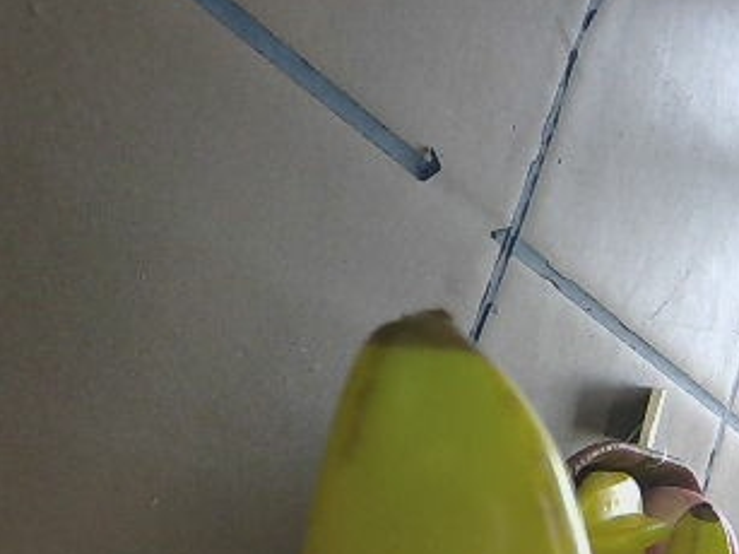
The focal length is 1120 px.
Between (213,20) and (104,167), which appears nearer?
(104,167)

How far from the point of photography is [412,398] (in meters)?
0.192

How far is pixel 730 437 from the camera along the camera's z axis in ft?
3.074

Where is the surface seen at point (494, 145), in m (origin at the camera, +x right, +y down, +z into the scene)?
(0.065, -0.068, 0.575)

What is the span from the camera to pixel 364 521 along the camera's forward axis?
183 mm

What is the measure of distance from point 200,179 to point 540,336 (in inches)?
11.42

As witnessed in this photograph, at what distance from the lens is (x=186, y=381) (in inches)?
17.20

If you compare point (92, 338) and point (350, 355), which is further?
point (350, 355)

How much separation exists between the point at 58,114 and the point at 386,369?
0.685ft

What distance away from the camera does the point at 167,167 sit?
407 mm

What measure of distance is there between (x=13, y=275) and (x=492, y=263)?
0.293 m

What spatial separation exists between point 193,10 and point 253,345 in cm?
14.0

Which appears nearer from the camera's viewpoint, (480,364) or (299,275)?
(480,364)

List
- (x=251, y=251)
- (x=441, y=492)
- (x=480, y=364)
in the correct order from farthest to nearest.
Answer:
(x=251, y=251)
(x=480, y=364)
(x=441, y=492)

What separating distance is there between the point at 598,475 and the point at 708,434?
0.273 m

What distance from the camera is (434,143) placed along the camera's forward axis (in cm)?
53.3

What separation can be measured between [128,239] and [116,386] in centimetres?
5.4

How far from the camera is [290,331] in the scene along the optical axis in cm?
47.9

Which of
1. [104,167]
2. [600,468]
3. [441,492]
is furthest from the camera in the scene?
[600,468]

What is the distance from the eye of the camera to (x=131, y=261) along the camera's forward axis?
403 millimetres

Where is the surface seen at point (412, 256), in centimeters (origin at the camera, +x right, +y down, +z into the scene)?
(2.1, -1.0, 53.7)

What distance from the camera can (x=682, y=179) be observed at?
768 mm

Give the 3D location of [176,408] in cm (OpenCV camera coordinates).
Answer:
(-7.4, 5.1, 43.7)
